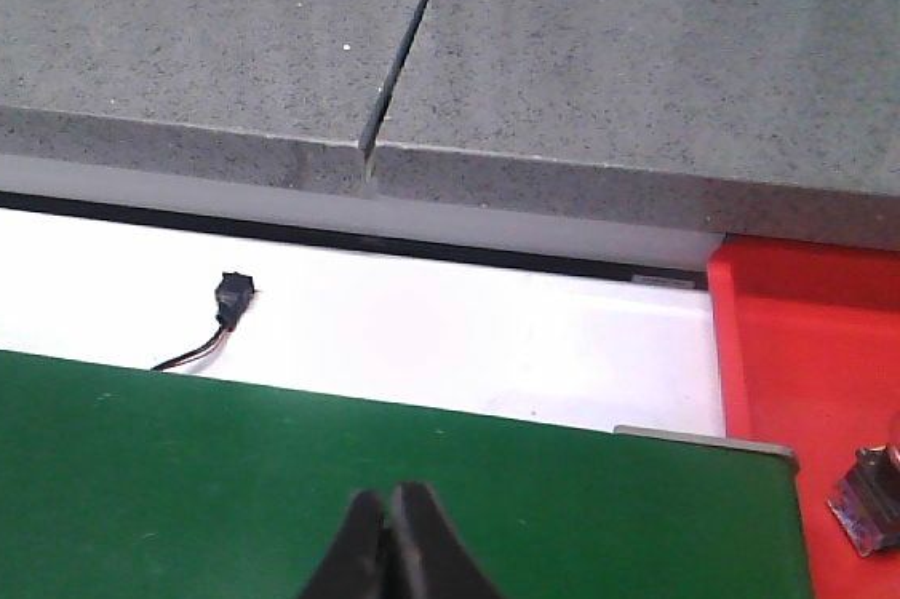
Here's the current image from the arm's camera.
<question>What distance along the pointing axis separates the jaws from the small black plug at [234, 296]? Use inches. Format: JSON</question>
<answer>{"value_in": 15.1}</answer>
<question>Lateral shift needed to align the end effector with the small black plug at [234, 296]? Use inches. Format: JSON Positive means right.</question>
<answer>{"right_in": -4.0}</answer>
